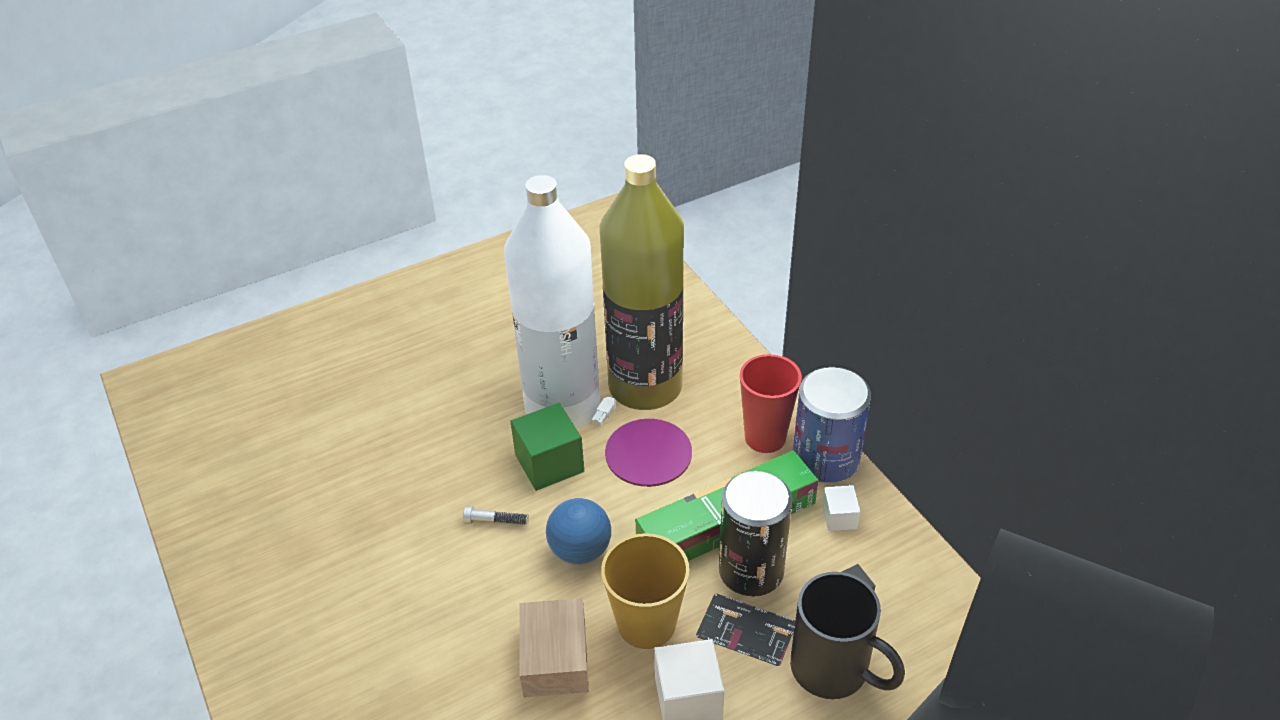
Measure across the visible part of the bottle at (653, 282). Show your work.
Real size ≈ 8.6 cm
Opposite edges: (602, 282), (683, 282)
Size in the image = 683 - 602 = 81 px
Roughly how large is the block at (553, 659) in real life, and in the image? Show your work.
Real size ≈ 8.6 cm
Opposite edges: (550, 601), (555, 694)
Size in the image = √((555 - 550)² + (694 - 601)²) = 93 px
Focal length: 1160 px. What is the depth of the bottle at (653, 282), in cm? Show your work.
Depth = focal length × real size / size in the image = 1160 × 8.6 / 81 = 123.2 cm
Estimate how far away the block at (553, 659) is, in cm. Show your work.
Depth = focal length × real size / size in the image = 1160 × 8.6 / 93 = 107.3 cm
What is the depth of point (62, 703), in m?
2.099
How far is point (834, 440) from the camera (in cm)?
119.8
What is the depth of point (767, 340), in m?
2.743
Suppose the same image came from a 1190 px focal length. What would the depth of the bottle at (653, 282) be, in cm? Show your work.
Depth = focal length × real size / size in the image = 1190 × 8.6 / 81 = 126.3 cm
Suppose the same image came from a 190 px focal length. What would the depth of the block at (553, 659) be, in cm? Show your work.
Depth = focal length × real size / size in the image = 190 × 8.6 / 93 = 17.6 cm
